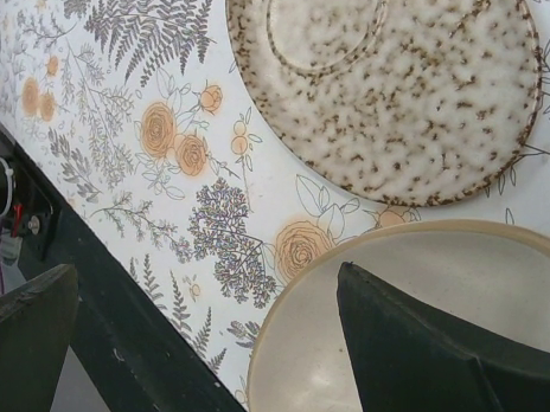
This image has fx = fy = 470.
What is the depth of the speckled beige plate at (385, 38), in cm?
21.5
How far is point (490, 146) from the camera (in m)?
0.179
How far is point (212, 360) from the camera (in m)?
0.306
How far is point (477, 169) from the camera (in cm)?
18.2
